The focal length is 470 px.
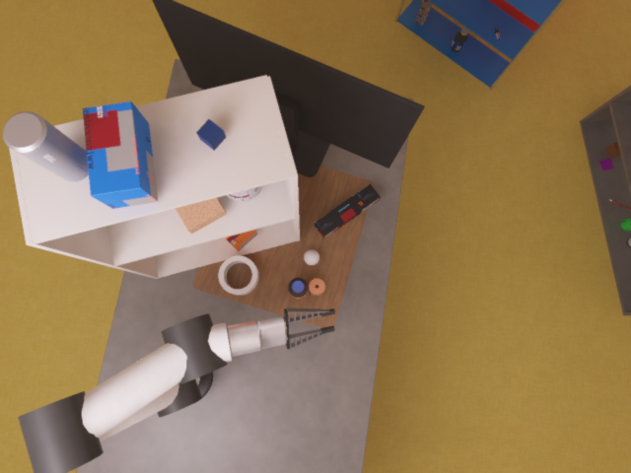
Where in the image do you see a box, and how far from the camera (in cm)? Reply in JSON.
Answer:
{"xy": [347, 211], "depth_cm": 127.9}

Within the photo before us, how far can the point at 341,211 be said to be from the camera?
1.279 metres

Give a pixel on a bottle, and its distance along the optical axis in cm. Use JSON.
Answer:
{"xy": [298, 288], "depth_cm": 116.9}

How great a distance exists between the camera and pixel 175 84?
1.376 meters

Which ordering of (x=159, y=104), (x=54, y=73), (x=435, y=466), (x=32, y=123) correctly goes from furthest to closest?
(x=54, y=73) > (x=435, y=466) > (x=159, y=104) > (x=32, y=123)

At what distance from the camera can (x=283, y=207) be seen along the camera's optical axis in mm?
1002

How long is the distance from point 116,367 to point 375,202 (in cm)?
82.7

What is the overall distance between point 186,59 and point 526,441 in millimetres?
1905

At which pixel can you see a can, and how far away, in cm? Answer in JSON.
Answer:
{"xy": [45, 146], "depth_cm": 57.6}

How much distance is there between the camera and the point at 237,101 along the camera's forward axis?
721mm

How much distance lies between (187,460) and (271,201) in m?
0.722

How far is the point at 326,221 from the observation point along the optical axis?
1.273 meters

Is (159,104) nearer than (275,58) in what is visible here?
Yes

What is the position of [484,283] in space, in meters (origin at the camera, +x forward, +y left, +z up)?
(2.018, -0.734, -0.203)

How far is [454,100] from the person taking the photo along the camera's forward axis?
2161mm

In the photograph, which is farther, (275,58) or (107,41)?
(107,41)

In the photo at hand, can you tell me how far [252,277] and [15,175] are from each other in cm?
64.2

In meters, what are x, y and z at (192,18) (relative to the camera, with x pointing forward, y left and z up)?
(0.926, 0.244, 0.434)

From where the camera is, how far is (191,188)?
696mm

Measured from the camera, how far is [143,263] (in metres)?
1.168
